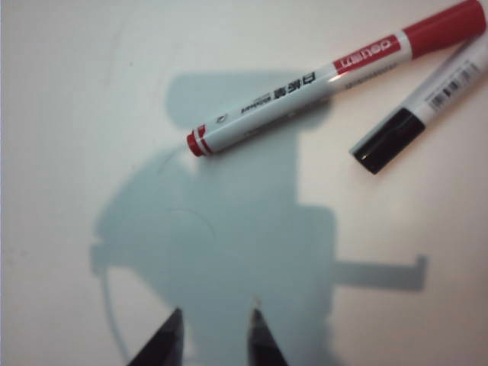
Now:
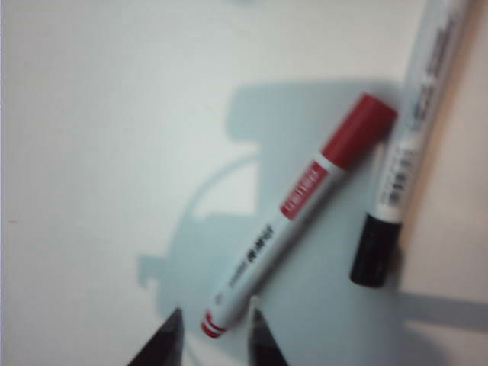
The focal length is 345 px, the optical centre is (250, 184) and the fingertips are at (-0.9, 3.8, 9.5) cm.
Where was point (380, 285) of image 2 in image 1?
[376, 172]
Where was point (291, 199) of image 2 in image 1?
[351, 57]
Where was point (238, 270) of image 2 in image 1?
[259, 102]
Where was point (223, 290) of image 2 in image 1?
[229, 113]
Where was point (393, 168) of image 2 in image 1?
[453, 75]
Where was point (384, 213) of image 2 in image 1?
[421, 110]
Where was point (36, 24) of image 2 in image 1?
out of view
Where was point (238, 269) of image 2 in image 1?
[259, 101]
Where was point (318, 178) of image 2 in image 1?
[388, 50]
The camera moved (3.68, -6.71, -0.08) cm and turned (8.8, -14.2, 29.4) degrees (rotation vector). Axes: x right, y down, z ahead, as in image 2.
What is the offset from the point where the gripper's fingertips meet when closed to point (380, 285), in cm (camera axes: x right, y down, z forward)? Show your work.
In image 1: (376, 172)
Lens distortion: small
Without the rotation = (376, 172) rotated by (-8.8, 14.2, -29.4) degrees = (467, 134)
Disparity in y = 134 - 285 = -151 px
Pixels from centre = 134 - 184 = -50 px
Depth = (focal length * move down - pixels from centre * move ahead) / disparity = (345 * (-6.71) - (-50) * (-0.08)) / (-151) = (-2314.95 - 4) / (-151) = -2318.95 / (-151) = 15.4 cm
Right of the camera = (x - centre x) * depth / focal length = (380 - 250) * 15.4 / 345 = 5.8 cm
Down from the camera = (y - centre y) * depth / focal length = (285 - 184) * 15.4 / 345 = 4.5 cm
Offset = (right, down, depth) - fingertips = (5.8, 4.5, 15.4) - (-0.9, 3.8, 9.5) = (6.7, 0.7, 5.9) cm
Between the fingers? no
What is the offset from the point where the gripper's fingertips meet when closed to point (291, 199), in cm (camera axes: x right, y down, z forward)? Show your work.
In image 1: (351, 57)
Lens distortion: small
Without the rotation = (351, 57) rotated by (-8.8, 14.2, -29.4) degrees = (373, 50)
Disparity in y = 50 - 199 = -149 px
Pixels from centre = 50 - 184 = -134 px
Depth = (focal length * move down - pixels from centre * move ahead) / disparity = (345 * (-6.71) - (-134) * (-0.08)) / (-149) = (-2314.95 - 10.72) / (-149) = -2325.67 / (-149) = 15.6 cm
Right of the camera = (x - centre x) * depth / focal length = (291 - 250) * 15.6 / 345 = 1.9 cm
Down from the camera = (y - centre y) * depth / focal length = (199 - 184) * 15.6 / 345 = 0.7 cm
Offset = (right, down, depth) - fingertips = (1.9, 0.7, 15.6) - (-0.9, 3.8, 9.5) = (2.8, -3.1, 6.1) cm
Between the fingers? no
